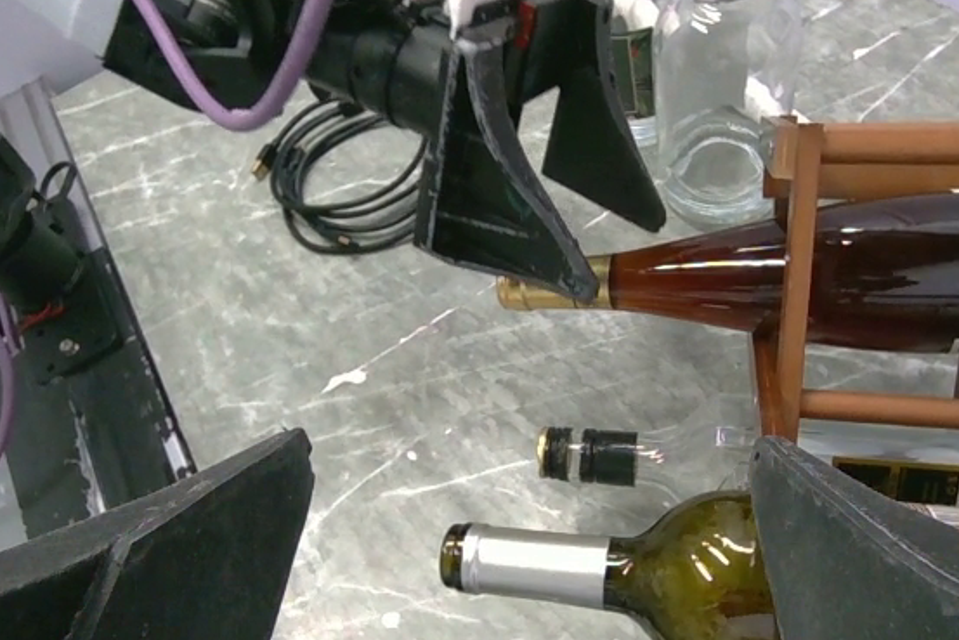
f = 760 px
Query: To blur out the part of the wine rack @ (855, 162) for privacy, which half of the image can stay sharp, left or right?
Result: Left
Query: Would the green bottle @ (677, 578) have to move rightward in the picture to reach its centre?
Result: No
Query: Would the wine rack @ (855, 162) have to move rightward in the picture to reach its centre?
Result: No
